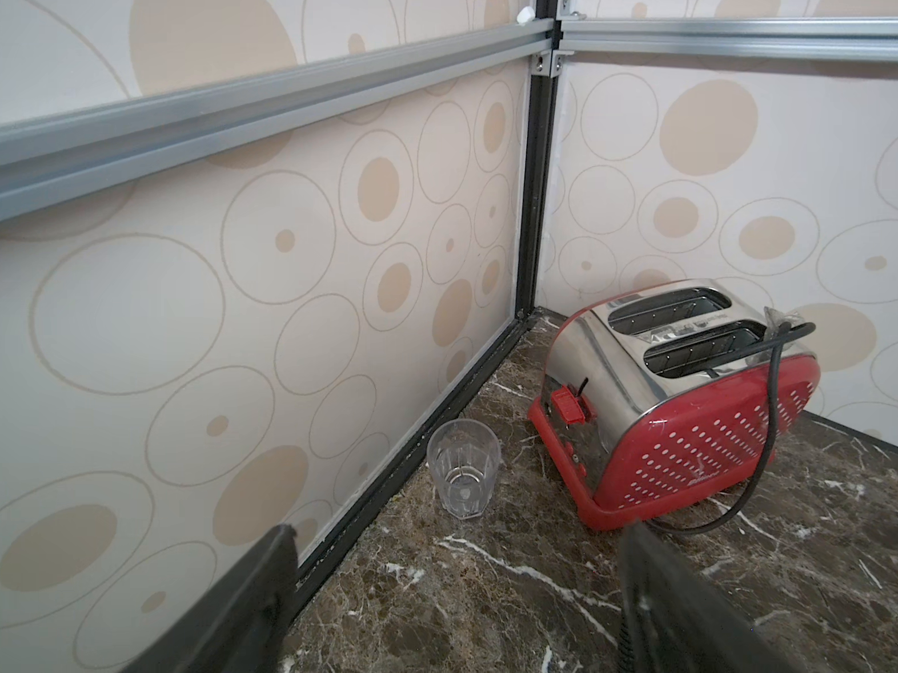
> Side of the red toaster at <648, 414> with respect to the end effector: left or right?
right
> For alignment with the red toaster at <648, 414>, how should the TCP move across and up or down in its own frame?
17.6 cm right, then 13.5 cm down
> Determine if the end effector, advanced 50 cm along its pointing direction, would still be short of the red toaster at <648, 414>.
no
